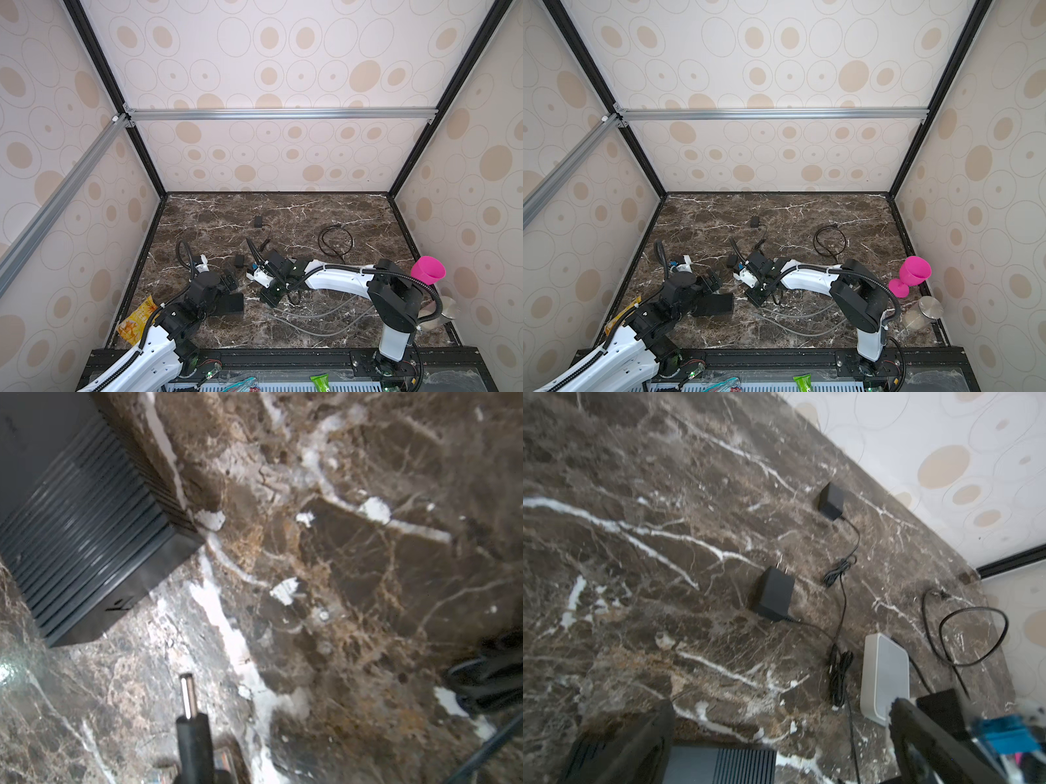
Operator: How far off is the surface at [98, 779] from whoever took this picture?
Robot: The camera is 13.5 cm from the surface at [98, 779].
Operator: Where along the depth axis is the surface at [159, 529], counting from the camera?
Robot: It's 10.2 cm away.
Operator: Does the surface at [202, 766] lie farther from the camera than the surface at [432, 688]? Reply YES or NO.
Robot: NO.
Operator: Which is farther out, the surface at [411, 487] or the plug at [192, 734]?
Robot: The surface at [411, 487] is farther.
